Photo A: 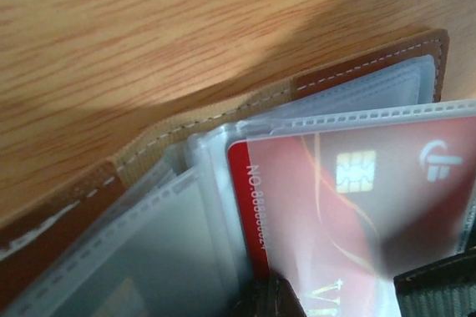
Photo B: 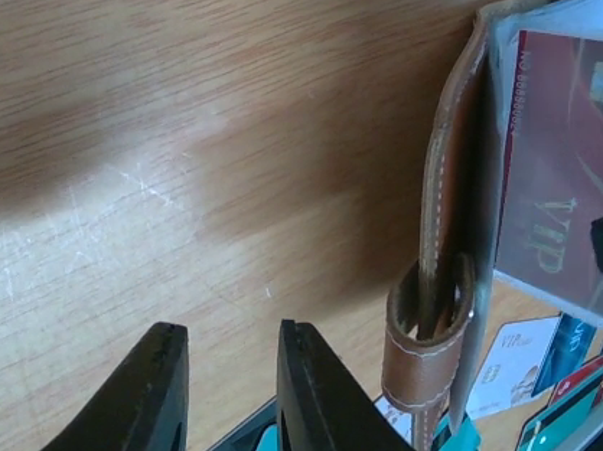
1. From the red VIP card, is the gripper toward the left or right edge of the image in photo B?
Left.
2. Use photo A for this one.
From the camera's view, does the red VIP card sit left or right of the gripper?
Right.
